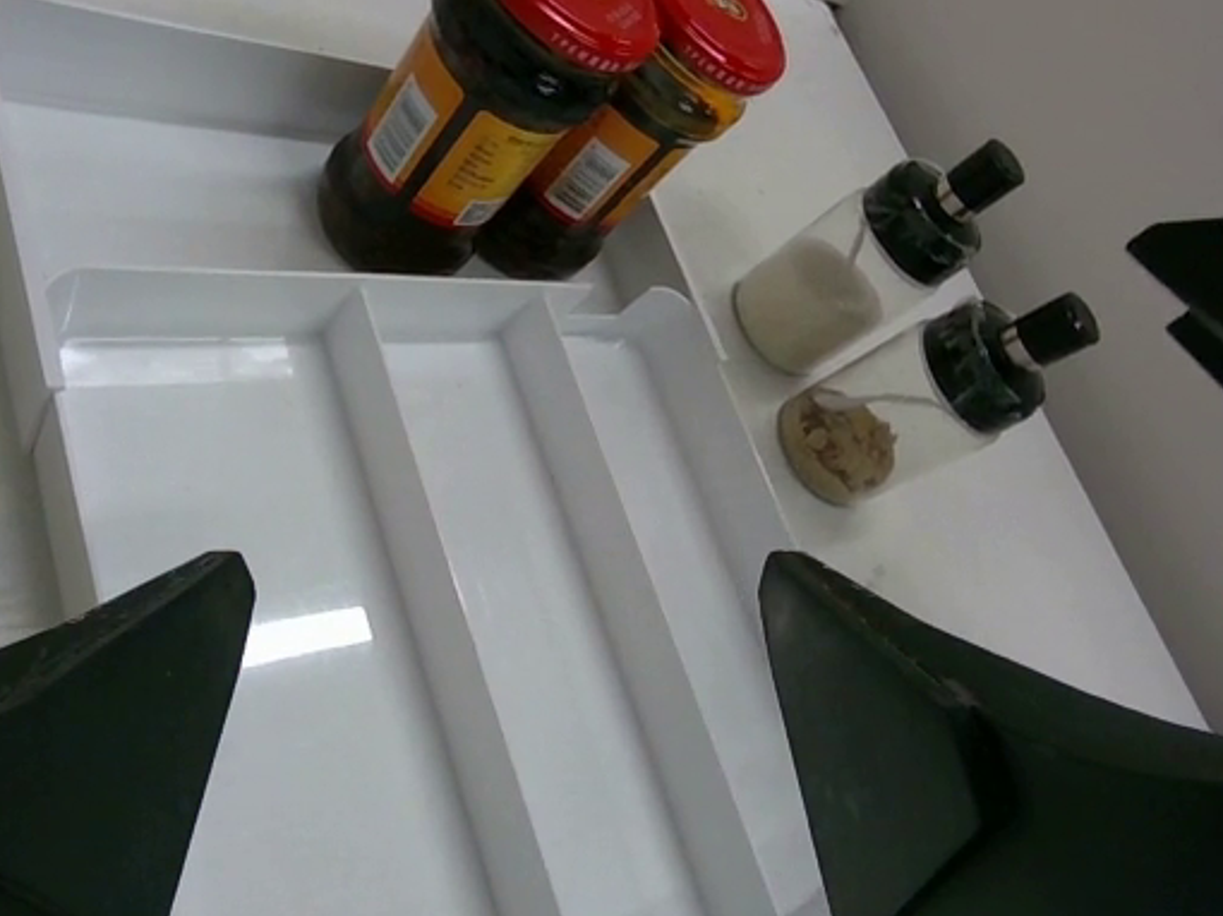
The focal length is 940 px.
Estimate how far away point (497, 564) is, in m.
0.338
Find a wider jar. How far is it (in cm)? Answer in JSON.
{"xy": [540, 17], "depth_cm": 26.3}
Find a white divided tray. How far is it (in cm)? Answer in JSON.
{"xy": [504, 802], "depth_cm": 27.8}
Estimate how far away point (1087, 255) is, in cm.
69.8
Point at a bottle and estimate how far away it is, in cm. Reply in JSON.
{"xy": [902, 233], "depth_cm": 42.9}
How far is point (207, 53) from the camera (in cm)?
32.1
